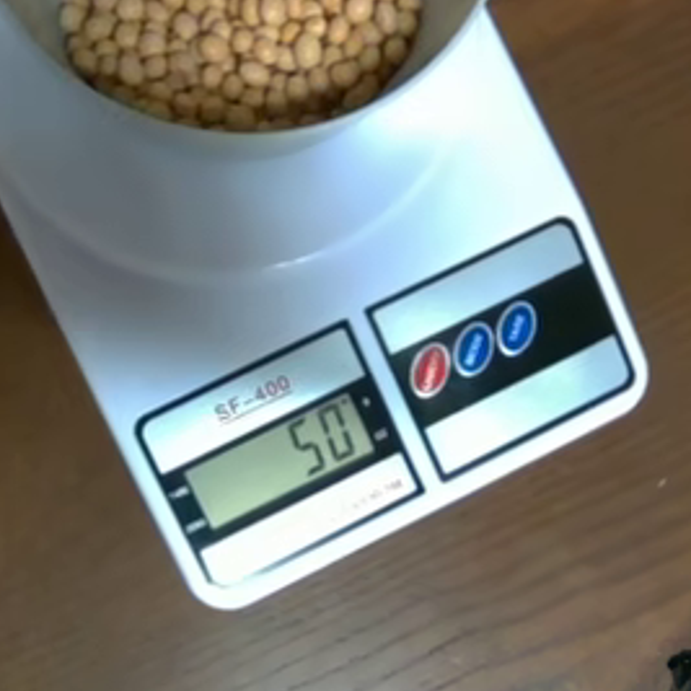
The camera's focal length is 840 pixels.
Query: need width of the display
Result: 1.9 cm
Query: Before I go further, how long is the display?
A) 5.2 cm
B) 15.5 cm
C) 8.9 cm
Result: A)
